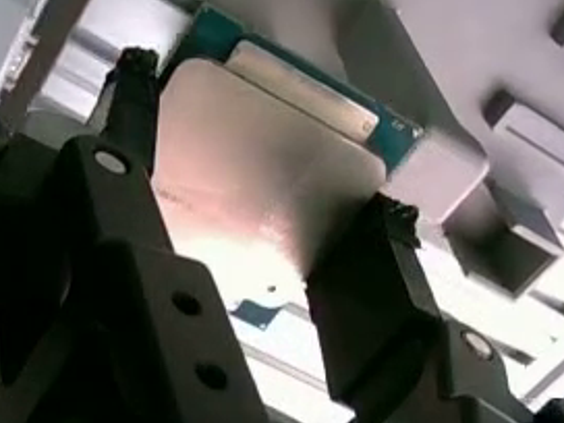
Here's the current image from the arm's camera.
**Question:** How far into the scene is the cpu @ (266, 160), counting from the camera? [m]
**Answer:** 0.143

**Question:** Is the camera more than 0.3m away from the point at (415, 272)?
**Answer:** no

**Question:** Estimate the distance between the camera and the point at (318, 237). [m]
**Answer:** 0.152

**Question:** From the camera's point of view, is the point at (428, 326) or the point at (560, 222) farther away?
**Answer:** point at (560, 222)

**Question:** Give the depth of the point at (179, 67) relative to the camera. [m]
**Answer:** 0.134

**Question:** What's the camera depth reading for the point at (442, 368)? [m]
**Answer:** 0.113

